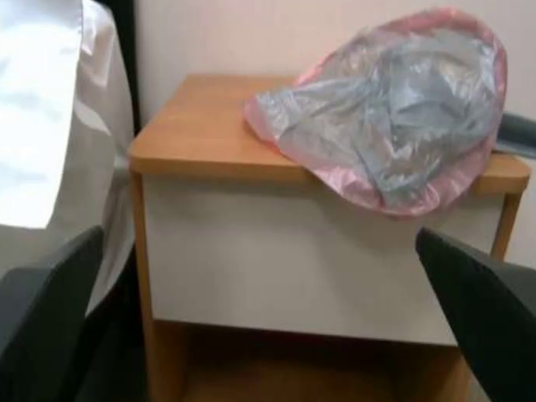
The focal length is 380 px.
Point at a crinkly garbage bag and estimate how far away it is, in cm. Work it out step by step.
Pixel: (393, 120)
Endpoints: (314, 173), (506, 57)
Size in pixels = √((506 - 314)² + (173 - 57)²) = 224 px
True size ≈ 20.7 cm
Distance from the camera = focal length × true size / size in pixels = 380 × 20.7 / 224 = 35.1 cm
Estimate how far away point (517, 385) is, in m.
0.084
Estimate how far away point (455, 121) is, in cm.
34.5
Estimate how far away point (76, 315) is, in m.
0.104
